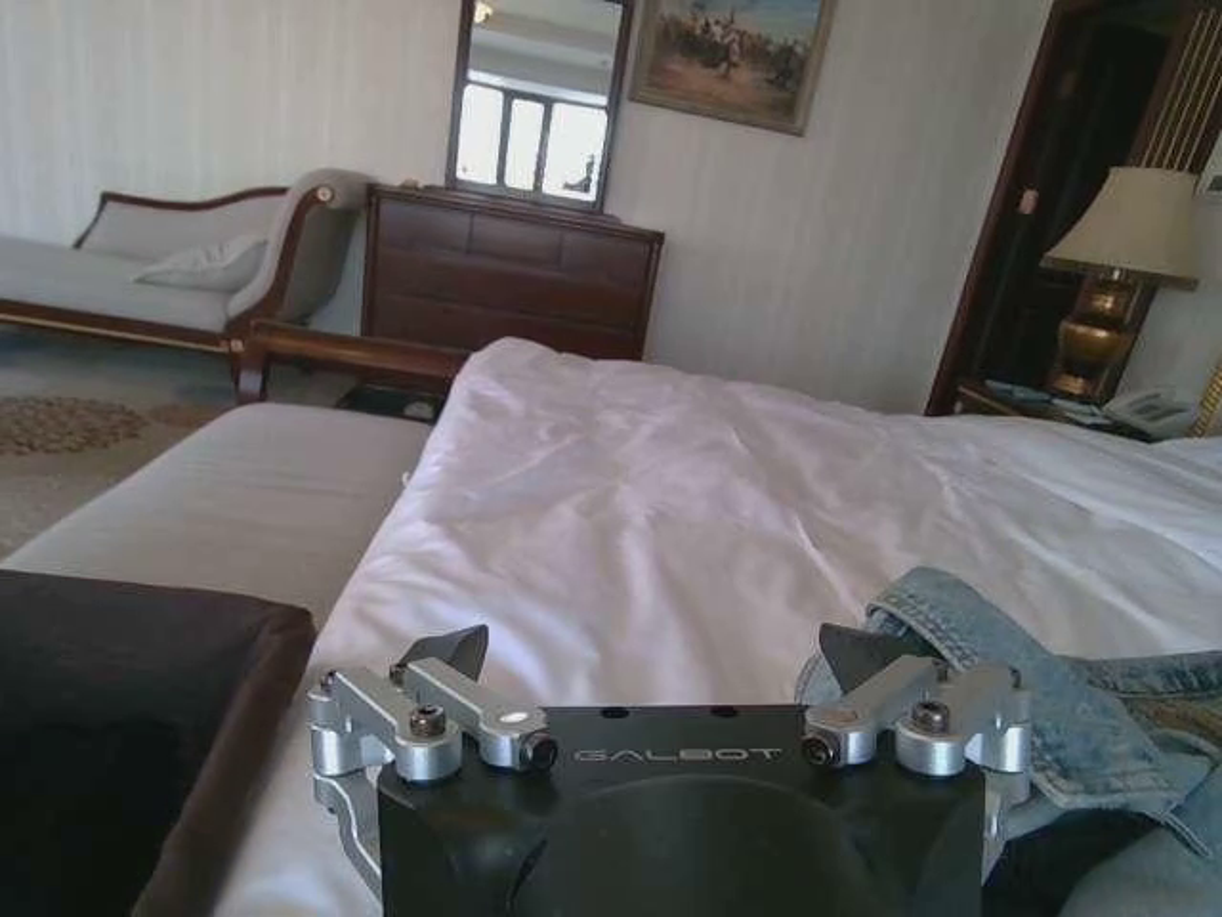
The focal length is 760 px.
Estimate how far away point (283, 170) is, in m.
3.34
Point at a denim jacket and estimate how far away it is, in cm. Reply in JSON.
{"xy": [1127, 730], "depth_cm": 30.3}
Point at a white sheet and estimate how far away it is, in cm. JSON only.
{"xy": [655, 533], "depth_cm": 79.3}
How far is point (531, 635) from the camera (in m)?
0.57
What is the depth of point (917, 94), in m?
3.46
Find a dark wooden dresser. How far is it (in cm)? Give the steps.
Location: (468, 272)
Endpoints: (366, 256), (649, 302)
Size in the image = sqrt((649 - 366)^2 + (302 - 256)^2) = 287 px
Physical size: about 115.2 cm
Distance from the camera = focal length * physical size / size in the image = 760 * 115.2 / 287 = 305.1 cm
